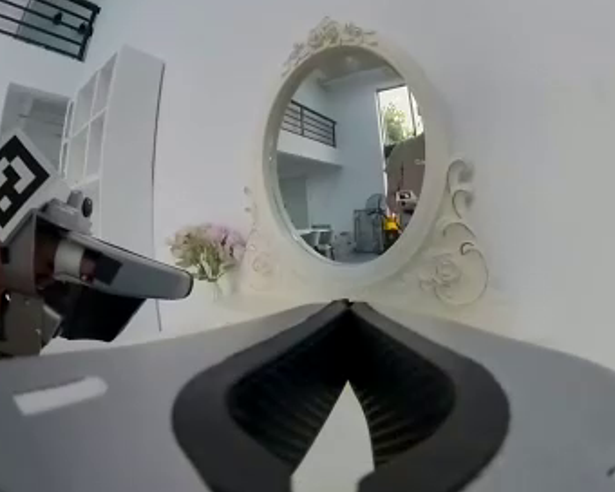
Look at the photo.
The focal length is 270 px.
From the surface at (151,178) to the surface at (586,141) it is 154.7 centimetres.
Between the surface at (473,223) and the surface at (176,67), the one more in the foreground is the surface at (473,223).
Of the surface at (559,4) and the surface at (151,178), the more remote from the camera is the surface at (151,178).
Between the surface at (176,67) and the surface at (559,4), the distance is 146.7 centimetres.
Between the surface at (541,114) and the surface at (473,223), the distance is 27.2 centimetres.
The depth of the surface at (541,114) is 38.3 centimetres.
